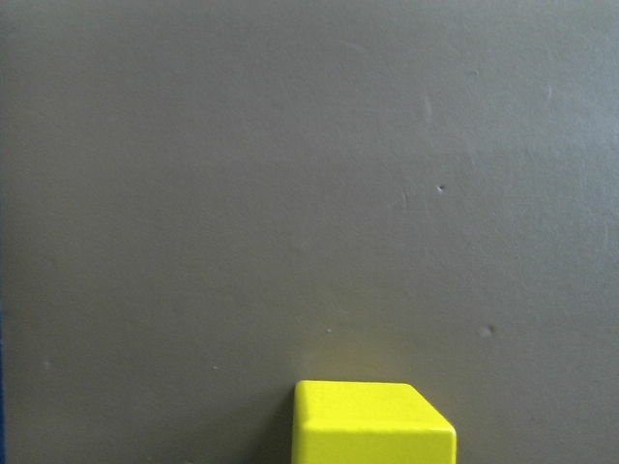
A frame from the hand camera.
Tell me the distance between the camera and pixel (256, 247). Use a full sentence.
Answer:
In this image, the depth of pixel (256, 247) is roughly 7.5 in.
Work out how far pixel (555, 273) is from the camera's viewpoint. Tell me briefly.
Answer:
The scene depth at pixel (555, 273) is 7.7 in.
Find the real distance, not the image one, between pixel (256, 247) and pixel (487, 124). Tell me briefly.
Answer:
The 3D distance between pixel (256, 247) and pixel (487, 124) comes to 4.5 in.
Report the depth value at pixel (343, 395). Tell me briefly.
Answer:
Pixel (343, 395) sits 6.7 in from the camera.
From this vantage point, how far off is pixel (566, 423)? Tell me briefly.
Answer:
Along the camera's viewing axis, pixel (566, 423) is 7.6 in out.
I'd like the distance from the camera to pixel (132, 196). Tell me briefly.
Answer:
The camera's distance to pixel (132, 196) comes out to 7.4 in.
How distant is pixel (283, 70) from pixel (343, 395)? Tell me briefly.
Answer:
distance from pixel (343, 395) to pixel (283, 70) is roughly 5.4 in
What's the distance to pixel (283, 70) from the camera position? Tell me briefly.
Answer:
The picture puts pixel (283, 70) at a depth of 7.6 in.
